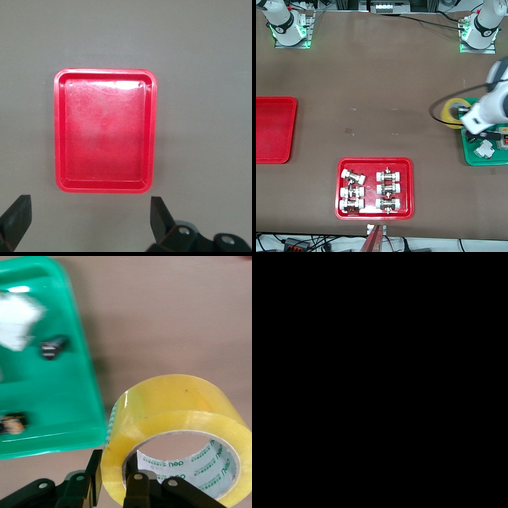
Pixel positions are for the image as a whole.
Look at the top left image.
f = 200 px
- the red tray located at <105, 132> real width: 266 mm
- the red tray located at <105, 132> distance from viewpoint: 564 mm
